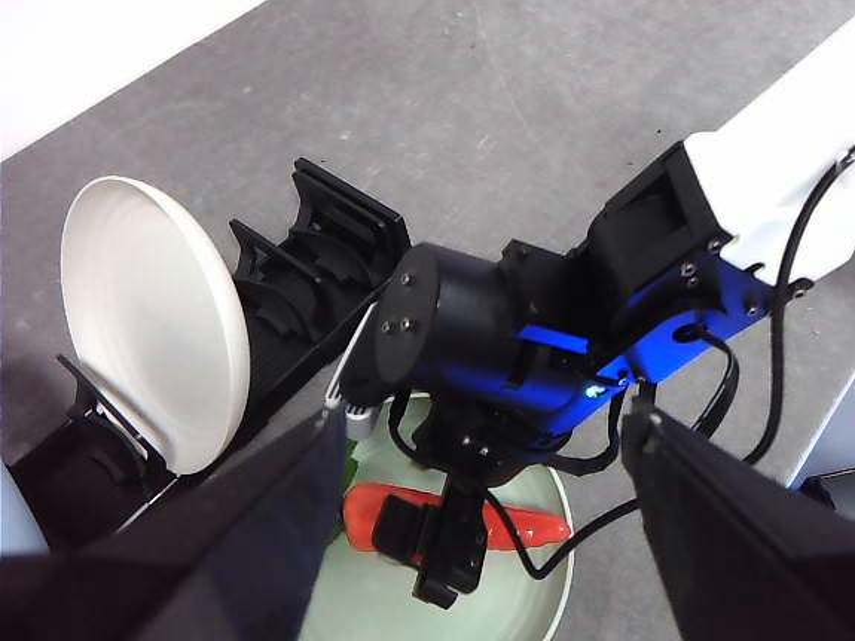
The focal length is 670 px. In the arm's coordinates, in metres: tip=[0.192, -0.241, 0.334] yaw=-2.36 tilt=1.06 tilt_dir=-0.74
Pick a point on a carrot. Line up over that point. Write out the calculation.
Carrot: at (527, 525)
Where the gripper would land: below the image
Gap right in the image ≈ -0.005 m
Gap up in the image ≈ 0.088 m
Image right, in the arm's axes = (cos(yaw), sin(yaw)) = (cos(-2.36), sin(-2.36)) = (-0.710, -0.704)
Image up, in the arm's axes = (-sin(yaw), cos(yaw)) = (0.704, -0.710)
Move = gap right × image right + gap up × image up = -0.005 × (-0.710, -0.704) + 0.088 × (0.704, -0.710) = (0.066, -0.059) m
Target = tip + move = (0.192, -0.241) + (0.066, -0.059) = (0.258, -0.300) m
Distance to move = √(0.066² + (-0.059)²) = 0.089 m
Already lined up (within 0.02 m)? 0.089 ≥ 0.02, so no
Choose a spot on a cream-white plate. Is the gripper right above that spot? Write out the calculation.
Cream-white plate: at (149, 321)
Where the gripper would land: below the image
Gap right in the image ≈ -0.265 m
Gap up in the image ≈ 0.228 m
Image right, in the arm's axes = (cos(yaw), sin(yaw)) = (cos(-2.36), sin(-2.36)) = (-0.710, -0.704)
Image up, in the arm's axes = (-sin(yaw), cos(yaw)) = (0.704, -0.710)
Move = gap right × image right + gap up × image up = -0.265 × (-0.710, -0.704) + 0.228 × (0.704, -0.710) = (0.349, 0.025) m
Target = tip + move = (0.192, -0.241) + (0.349, 0.025) = (0.541, -0.216) m
Distance to move = √(0.349² + 0.025²) = 0.350 m
Lined up (within 0.02 m)? 0.350 ≥ 0.02, so no
